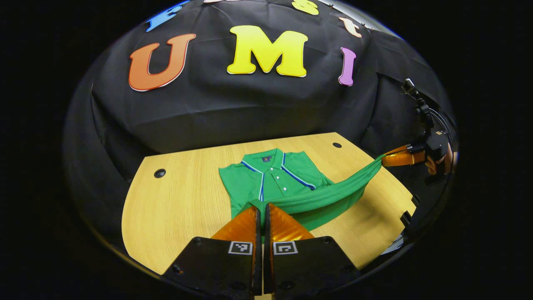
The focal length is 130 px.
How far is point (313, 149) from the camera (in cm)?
57.1
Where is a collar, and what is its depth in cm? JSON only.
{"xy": [252, 159], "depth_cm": 46.9}
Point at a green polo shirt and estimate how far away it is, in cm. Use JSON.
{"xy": [276, 177], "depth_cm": 39.7}
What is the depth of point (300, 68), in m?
0.456
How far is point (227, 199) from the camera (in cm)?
31.8
